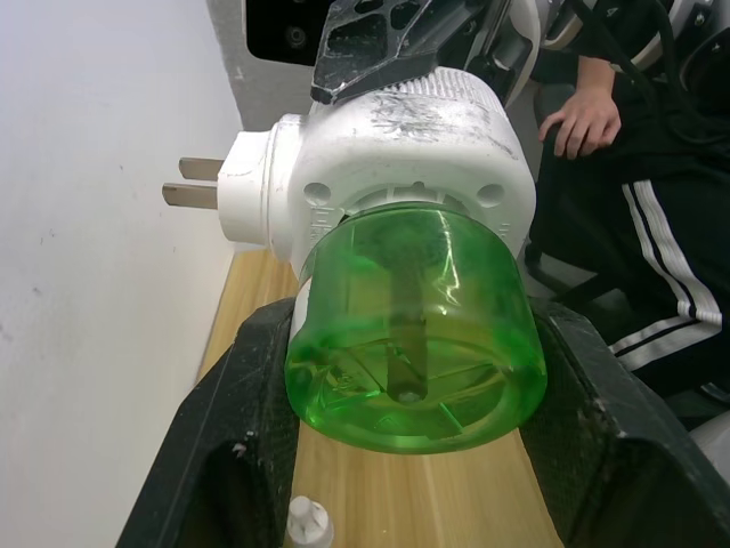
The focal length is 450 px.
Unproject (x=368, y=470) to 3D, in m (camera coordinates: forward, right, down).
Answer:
(0.332, 0.005, 0.148)

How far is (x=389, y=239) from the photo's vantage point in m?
0.074

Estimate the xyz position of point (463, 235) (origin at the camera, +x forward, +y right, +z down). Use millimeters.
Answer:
(74, 17, -6)

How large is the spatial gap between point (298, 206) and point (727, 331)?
2.627ft

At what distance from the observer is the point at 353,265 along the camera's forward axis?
72 mm

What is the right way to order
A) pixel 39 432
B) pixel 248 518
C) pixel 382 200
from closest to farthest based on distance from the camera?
pixel 248 518
pixel 382 200
pixel 39 432

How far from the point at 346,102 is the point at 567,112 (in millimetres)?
764

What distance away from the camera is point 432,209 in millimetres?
78

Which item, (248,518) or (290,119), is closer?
(248,518)

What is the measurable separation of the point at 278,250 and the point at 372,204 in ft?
0.099

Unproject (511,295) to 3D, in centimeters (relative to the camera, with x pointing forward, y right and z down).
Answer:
(7.1, 2.4, 0.4)

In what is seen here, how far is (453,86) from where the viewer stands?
96 mm

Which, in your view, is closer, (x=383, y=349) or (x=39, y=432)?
(x=383, y=349)

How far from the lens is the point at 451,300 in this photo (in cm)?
6.5

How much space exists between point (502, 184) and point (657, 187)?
829 mm

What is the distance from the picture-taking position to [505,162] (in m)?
0.080

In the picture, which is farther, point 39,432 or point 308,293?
point 39,432

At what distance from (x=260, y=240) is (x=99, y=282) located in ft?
0.753

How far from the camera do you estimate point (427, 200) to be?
0.275 feet

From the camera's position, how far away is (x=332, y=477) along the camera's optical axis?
0.333 meters

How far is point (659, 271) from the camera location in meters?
0.748

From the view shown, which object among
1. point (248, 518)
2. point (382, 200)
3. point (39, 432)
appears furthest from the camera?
point (39, 432)

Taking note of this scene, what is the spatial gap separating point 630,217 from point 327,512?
2.440 feet
